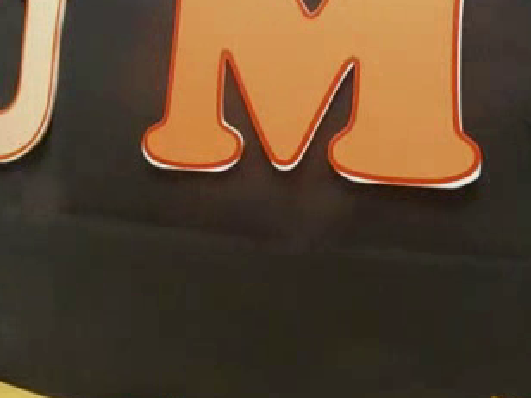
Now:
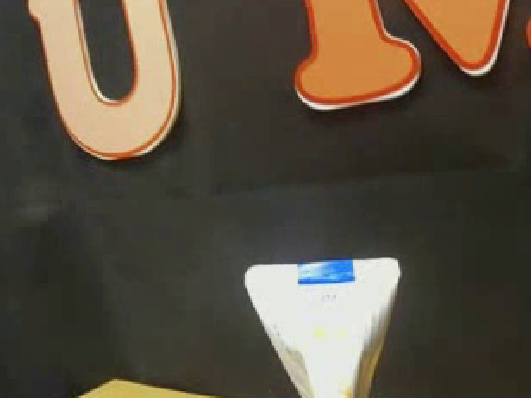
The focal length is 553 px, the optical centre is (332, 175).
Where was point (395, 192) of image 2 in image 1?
[202, 245]
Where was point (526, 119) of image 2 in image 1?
[313, 212]
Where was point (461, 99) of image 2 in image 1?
[266, 185]
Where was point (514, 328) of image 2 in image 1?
[269, 369]
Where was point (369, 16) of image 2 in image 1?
[214, 102]
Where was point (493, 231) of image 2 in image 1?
[264, 290]
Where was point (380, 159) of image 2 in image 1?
[189, 215]
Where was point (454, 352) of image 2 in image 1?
[218, 380]
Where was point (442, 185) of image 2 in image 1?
[232, 246]
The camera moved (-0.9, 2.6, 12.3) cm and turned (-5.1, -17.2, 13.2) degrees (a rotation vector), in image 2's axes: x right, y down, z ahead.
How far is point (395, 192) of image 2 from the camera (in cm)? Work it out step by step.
Same point in image 1: (202, 245)
Lens distortion: too large to triangulate
Depth ≈ 49.0 cm
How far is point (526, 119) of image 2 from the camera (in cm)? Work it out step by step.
Same point in image 1: (313, 212)
Lens distortion: too large to triangulate
Depth ≈ 41.8 cm
